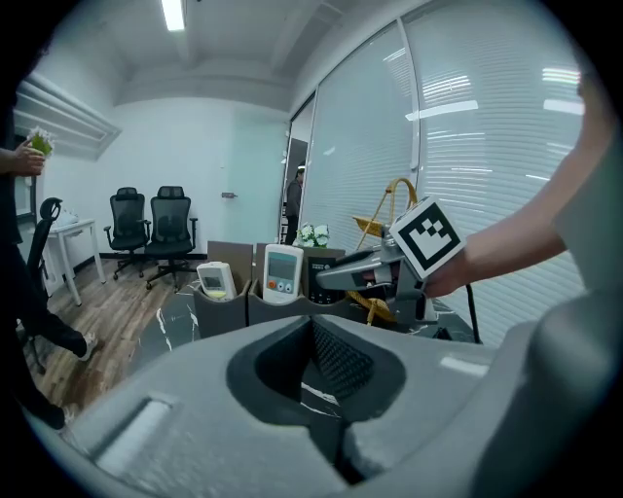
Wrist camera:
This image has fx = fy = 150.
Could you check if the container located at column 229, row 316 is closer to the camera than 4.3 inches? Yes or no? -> no
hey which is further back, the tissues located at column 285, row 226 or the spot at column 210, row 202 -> no tissues in this image
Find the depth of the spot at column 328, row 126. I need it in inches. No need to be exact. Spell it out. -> forty-one inches
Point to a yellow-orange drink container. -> yellow-orange drink container not found
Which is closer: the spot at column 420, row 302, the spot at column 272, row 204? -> the spot at column 420, row 302
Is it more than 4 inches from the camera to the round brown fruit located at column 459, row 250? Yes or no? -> not in frame
